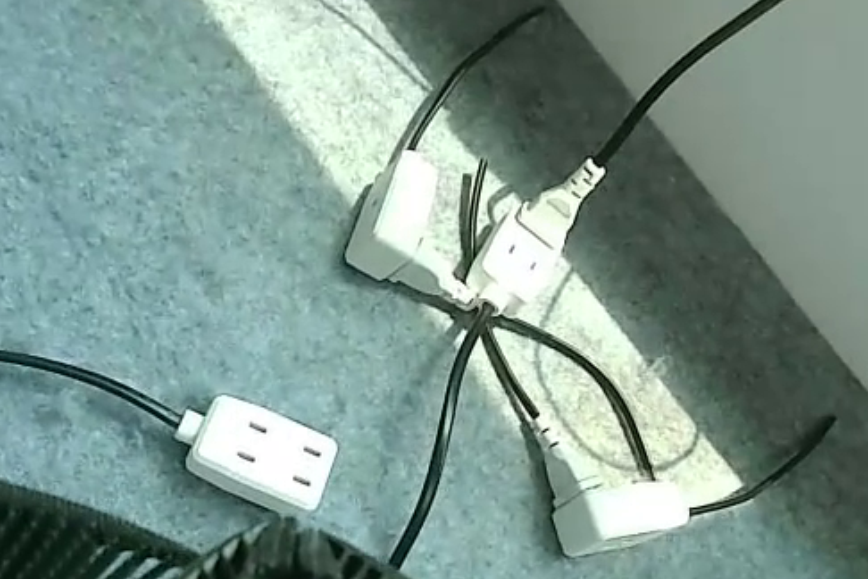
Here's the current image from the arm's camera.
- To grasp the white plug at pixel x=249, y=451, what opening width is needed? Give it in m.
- 0.030m
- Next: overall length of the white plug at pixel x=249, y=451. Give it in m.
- 0.052m
